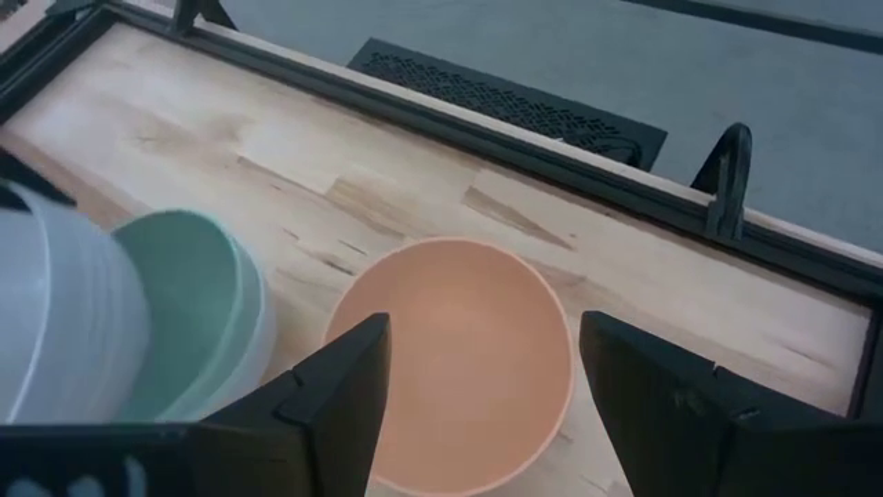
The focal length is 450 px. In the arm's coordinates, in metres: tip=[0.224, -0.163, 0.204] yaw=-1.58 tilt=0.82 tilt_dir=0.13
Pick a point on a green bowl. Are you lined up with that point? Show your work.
Green bowl: at (185, 254)
Where the gripper would land if lowered straight down: (503, 415)
Error right in the image ≈ -0.200 m
Error up in the image ≈ 0.095 m
Image right, in the arm's axes = (cos(yaw), sin(yaw)) = (cos(-1.58), sin(-1.58)) = (-0.009, -1.000)
Image up, in the arm's axes = (-sin(yaw), cos(yaw)) = (1.000, -0.009)
Move = error right × image right + error up × image up = -0.200 × (-0.009, -1.000) + 0.095 × (1.000, -0.009) = (0.097, 0.199) m
Goal = tip + move = (0.224, -0.163) + (0.097, 0.199) = (0.321, 0.036) m
Distance to move = √(0.097² + 0.199²) = 0.221 m
Lined up (within 0.02 m)? 0.221 ≥ 0.02, so no
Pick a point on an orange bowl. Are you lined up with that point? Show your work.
Orange bowl: at (479, 367)
Where the gripper would land if lowered straight down: (503, 415)
Error right in the image ≈ -0.014 m
Error up in the image ≈ 0.034 m
Image right, in the arm's axes = (cos(yaw), sin(yaw)) = (cos(-1.58), sin(-1.58)) = (-0.009, -1.000)
Image up, in the arm's axes = (-sin(yaw), cos(yaw)) = (1.000, -0.009)
Move = error right × image right + error up × image up = -0.014 × (-0.009, -1.000) + 0.034 × (1.000, -0.009) = (0.034, 0.014) m
Goal = tip + move = (0.224, -0.163) + (0.034, 0.014) = (0.258, -0.149) m
Distance to move = √(0.034² + 0.014²) = 0.037 m
Lined up (within 0.02 m)? 0.037 ≥ 0.02, so no
